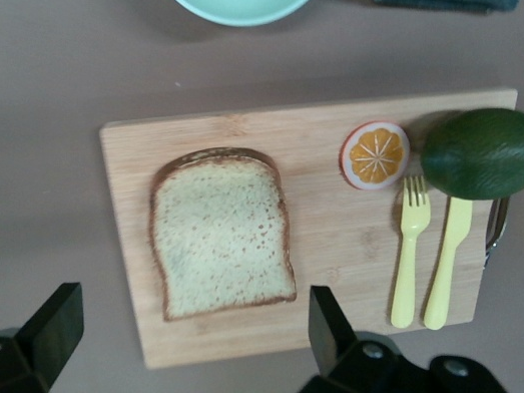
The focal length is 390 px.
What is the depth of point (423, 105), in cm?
30.5
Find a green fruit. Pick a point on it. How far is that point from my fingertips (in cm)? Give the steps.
Where the fingertips would meet: at (199, 295), depth ≈ 16.4 cm
Green fruit: at (481, 154), depth ≈ 26.1 cm
Ahead = object depth − fingertip depth = 26.1 − 16.4 = 9.7 cm
Right of the fingertips ≈ 18.5 cm
Down from the fingertips ≈ -5.9 cm
Straight-line distance = √(ahead² + right² + down²) = √(9.7² + 18.5² + (-5.9)²) = 21.7 cm
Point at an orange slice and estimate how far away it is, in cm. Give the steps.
Position in the image: (375, 154)
Opposite edges: (341, 155), (408, 155)
Size in the image = 408 − 341 = 67 px
Actual size ≈ 5.6 cm
Depth = focal length × actual size ÷ size in the image = 390 × 5.6 ÷ 67 = 32.6 cm
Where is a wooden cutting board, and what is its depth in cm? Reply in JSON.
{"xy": [346, 235], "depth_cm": 33.8}
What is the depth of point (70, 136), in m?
0.296
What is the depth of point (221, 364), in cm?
38.6
